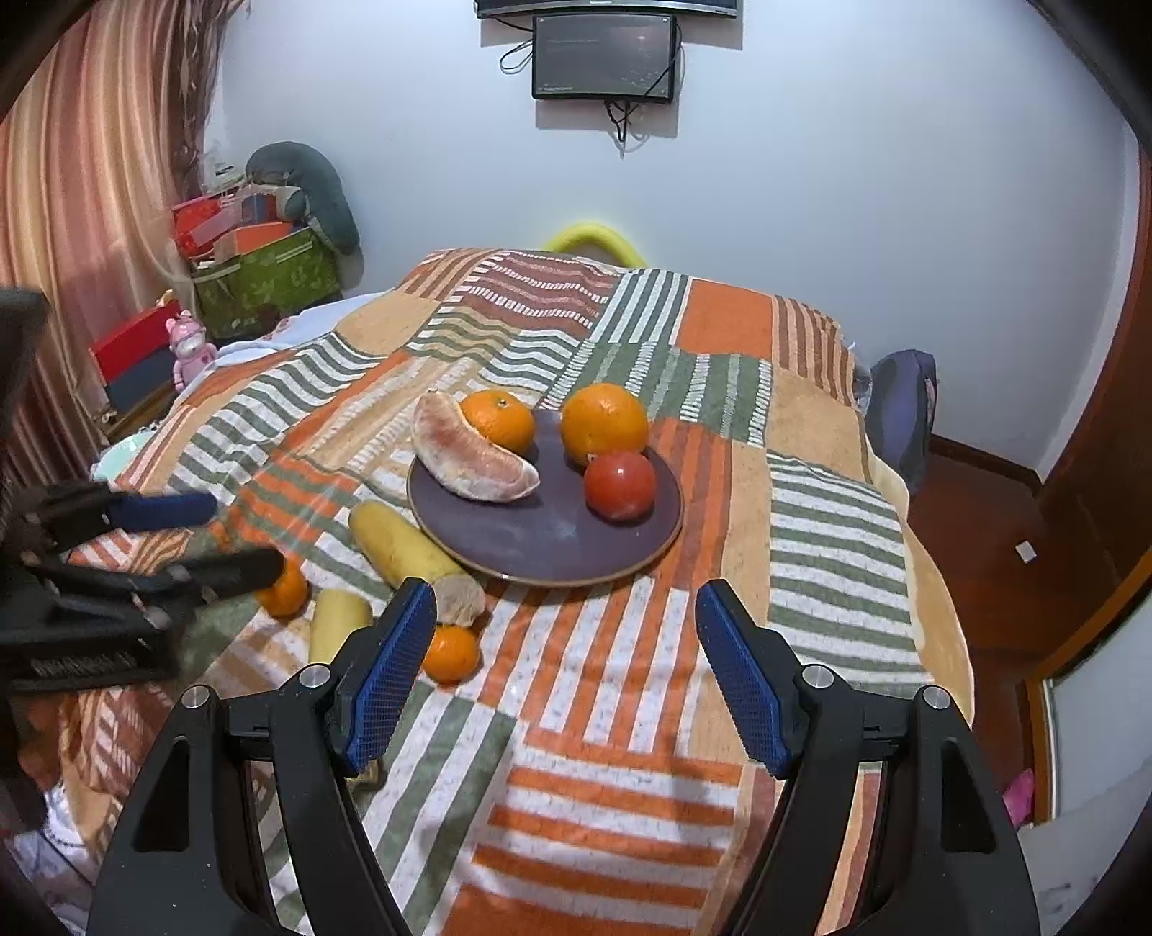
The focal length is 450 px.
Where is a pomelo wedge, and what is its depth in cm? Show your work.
Location: (471, 461)
Edge pixels: (413, 413), (515, 500)
Apparent span = √((515 − 413)² + (500 − 413)²) = 134 px
Physical span ≈ 9.4 cm
Distance from the camera = focal length × physical span / apparent span = 450 × 9.4 / 134 = 31.6 cm
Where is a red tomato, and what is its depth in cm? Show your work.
Location: (618, 484)
Edge pixels: (582, 487), (657, 487)
Apparent span = 657 − 582 = 75 px
Physical span ≈ 5.0 cm
Distance from the camera = focal length × physical span / apparent span = 450 × 5.0 / 75 = 30.0 cm
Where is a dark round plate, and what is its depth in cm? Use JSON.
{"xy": [547, 540], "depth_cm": 28.6}
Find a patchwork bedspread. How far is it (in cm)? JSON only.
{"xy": [720, 402], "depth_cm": 40.4}
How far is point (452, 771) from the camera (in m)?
0.18
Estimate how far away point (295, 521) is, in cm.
28.6
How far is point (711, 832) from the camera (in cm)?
15.5
